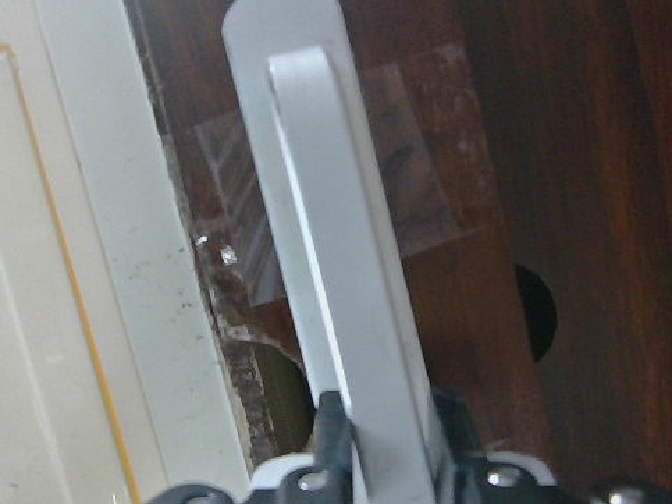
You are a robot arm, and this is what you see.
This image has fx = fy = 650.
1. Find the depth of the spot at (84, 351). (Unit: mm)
Approx. 217 mm.
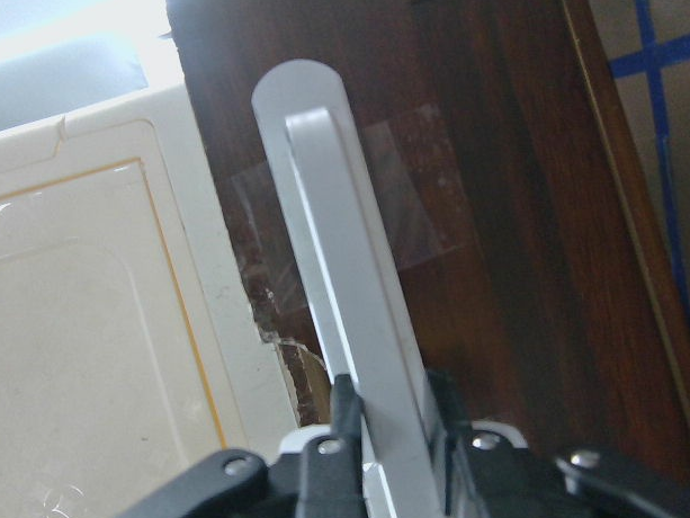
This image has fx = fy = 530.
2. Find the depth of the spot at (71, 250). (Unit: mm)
Approx. 273 mm.
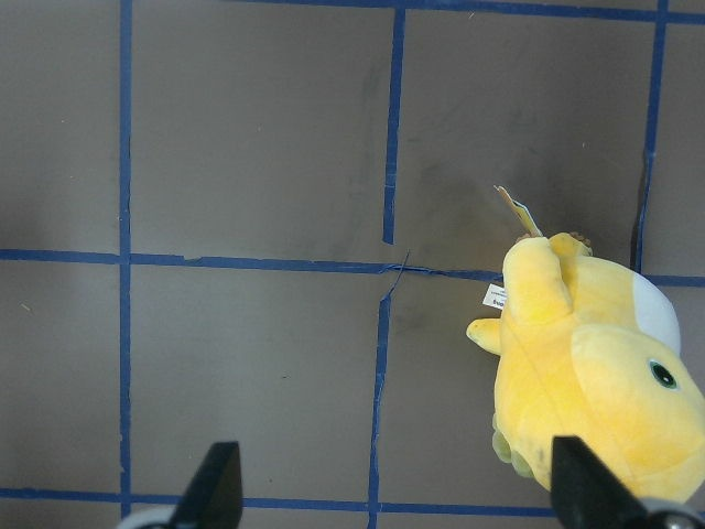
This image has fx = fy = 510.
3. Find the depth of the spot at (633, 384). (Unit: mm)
Approx. 282 mm.
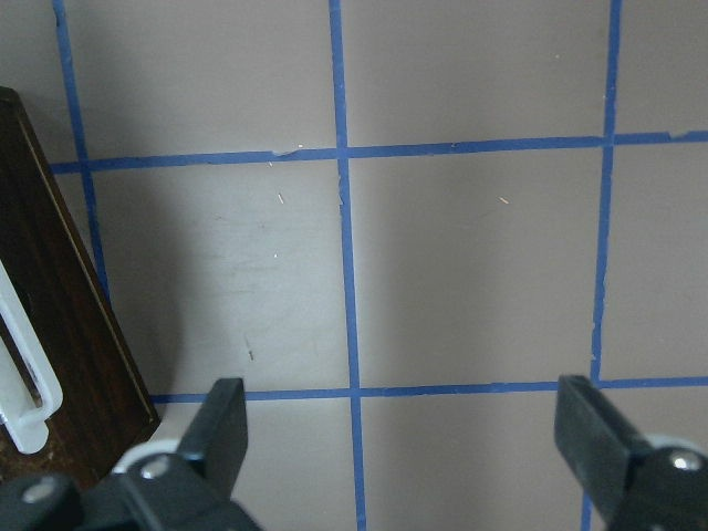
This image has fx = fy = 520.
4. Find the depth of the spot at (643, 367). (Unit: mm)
Approx. 509 mm.
